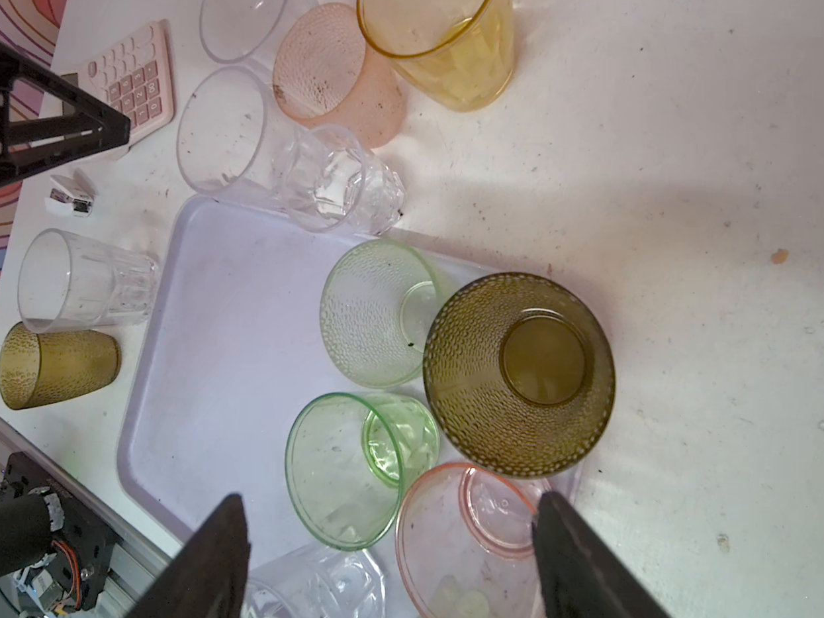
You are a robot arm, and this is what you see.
Tell me how much farther the gripper must advance to line up with the tray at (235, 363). Answer in cm.
24.3 cm
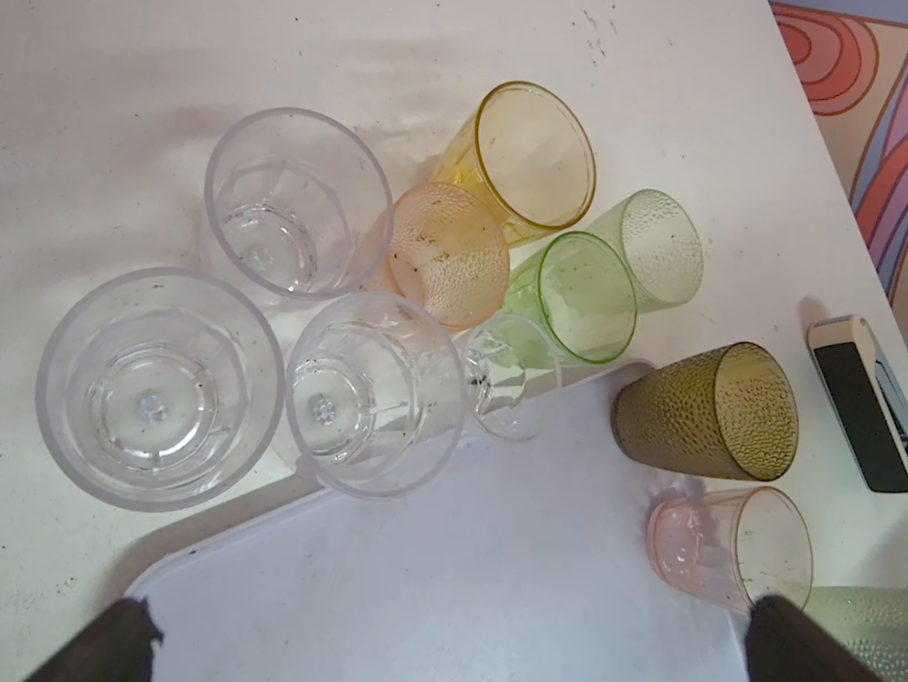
Tell me how much farther the gripper must advance to line up with the tray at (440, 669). Answer in cm.
15.2 cm
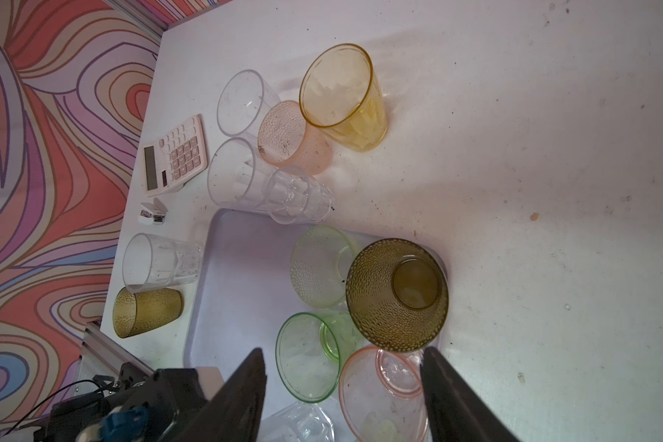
Tell me how much farther the gripper must advance to line up with the tray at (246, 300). Answer in cm.
22.5 cm
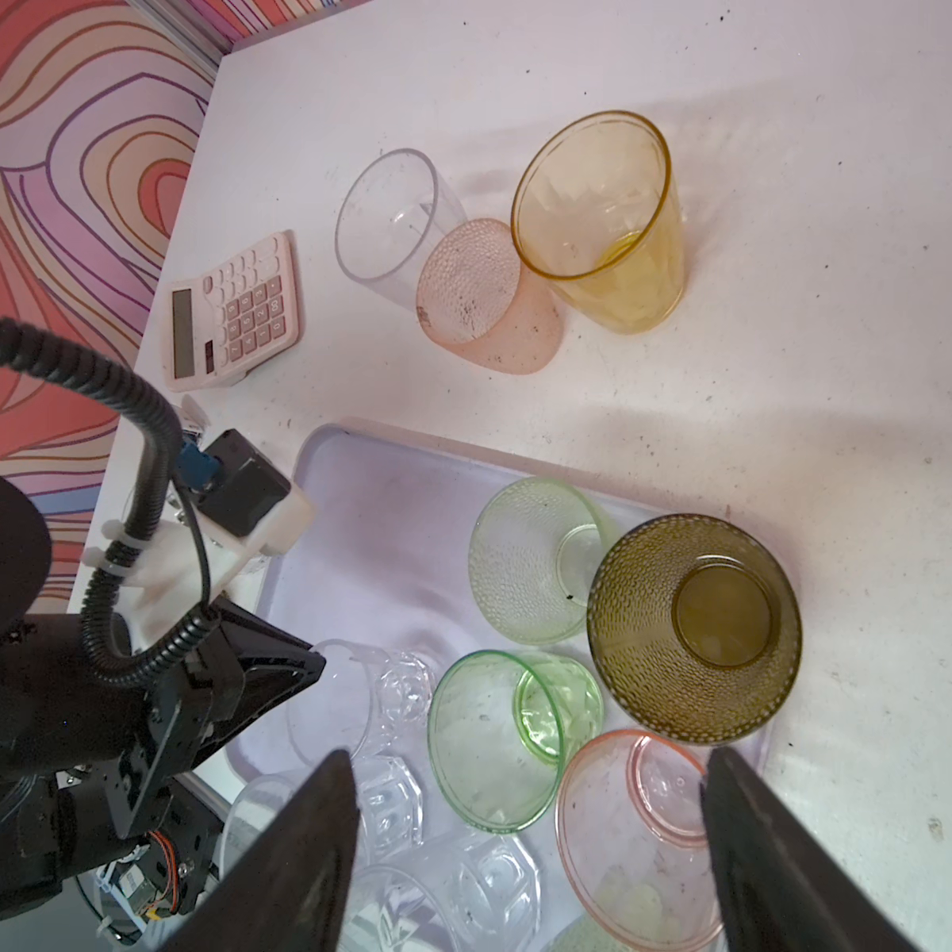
Tell me how much farther the gripper must advance to line up with the tray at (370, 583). Answer in cm.
26.0 cm
